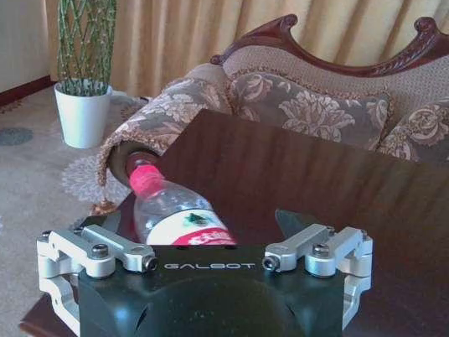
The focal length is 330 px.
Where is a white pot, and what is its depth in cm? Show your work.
Pixel: (83, 114)
Edges: (60, 115), (106, 117)
Size in the image = sqrt((106 - 60)**2 + (117 - 115)**2) = 46 px
Actual size ~ 26.8 cm
Depth = focal length * actual size / size in the image = 330 * 26.8 / 46 = 192.3 cm
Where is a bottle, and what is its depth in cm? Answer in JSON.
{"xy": [172, 215], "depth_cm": 27.0}
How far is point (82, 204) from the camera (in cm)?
156.9
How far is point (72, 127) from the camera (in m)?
1.936
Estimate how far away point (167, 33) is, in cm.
229.6
